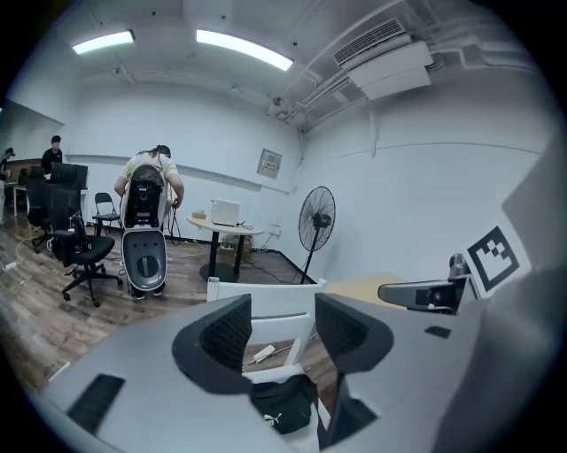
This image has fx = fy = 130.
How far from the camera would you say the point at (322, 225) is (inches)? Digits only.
62.7
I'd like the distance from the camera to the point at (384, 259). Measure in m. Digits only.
1.244
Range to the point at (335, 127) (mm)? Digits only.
2054
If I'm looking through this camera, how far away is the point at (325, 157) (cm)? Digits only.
224.4
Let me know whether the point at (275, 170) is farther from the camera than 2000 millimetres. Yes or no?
yes
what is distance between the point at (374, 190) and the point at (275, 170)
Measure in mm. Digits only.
2091
